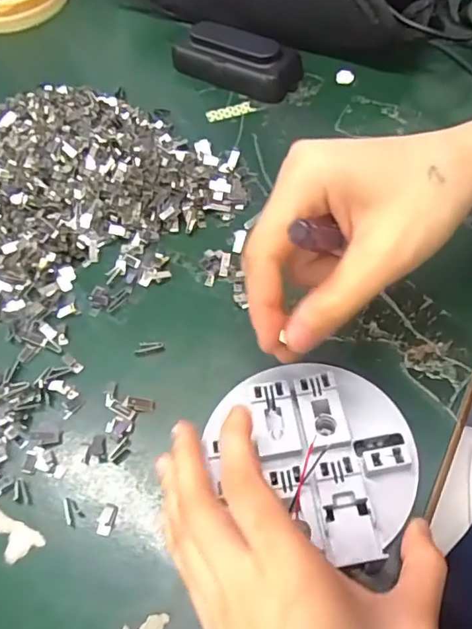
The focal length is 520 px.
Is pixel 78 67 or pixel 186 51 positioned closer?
pixel 186 51

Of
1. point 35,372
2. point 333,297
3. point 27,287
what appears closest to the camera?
point 333,297

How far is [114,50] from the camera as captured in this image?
0.583 metres

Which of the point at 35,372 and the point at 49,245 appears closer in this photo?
the point at 35,372

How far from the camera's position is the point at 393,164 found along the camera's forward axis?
0.680ft

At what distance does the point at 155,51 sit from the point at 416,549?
0.478m

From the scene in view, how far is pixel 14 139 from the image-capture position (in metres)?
0.384

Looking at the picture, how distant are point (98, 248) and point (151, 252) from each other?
3.7 cm

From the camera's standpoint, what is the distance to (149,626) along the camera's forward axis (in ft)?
0.727

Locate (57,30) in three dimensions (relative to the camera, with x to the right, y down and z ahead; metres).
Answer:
(-0.187, -0.298, 0.577)

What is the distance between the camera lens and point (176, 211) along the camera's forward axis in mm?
352

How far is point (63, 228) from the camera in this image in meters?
0.343

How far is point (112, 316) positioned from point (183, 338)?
0.048 m

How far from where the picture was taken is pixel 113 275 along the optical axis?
334 mm

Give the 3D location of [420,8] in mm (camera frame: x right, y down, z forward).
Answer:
(147, -243, 427)

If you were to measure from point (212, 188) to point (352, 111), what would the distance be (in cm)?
13.3

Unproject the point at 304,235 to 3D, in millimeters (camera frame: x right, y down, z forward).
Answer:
(26, -30, 198)

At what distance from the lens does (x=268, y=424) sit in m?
0.250

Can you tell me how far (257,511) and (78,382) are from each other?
14.8 centimetres

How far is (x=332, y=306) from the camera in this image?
0.697 feet

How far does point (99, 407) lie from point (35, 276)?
104 millimetres

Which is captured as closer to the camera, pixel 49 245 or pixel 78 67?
pixel 49 245

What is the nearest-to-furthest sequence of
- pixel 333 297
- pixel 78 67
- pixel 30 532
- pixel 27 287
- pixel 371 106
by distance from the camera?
pixel 333 297
pixel 30 532
pixel 27 287
pixel 371 106
pixel 78 67
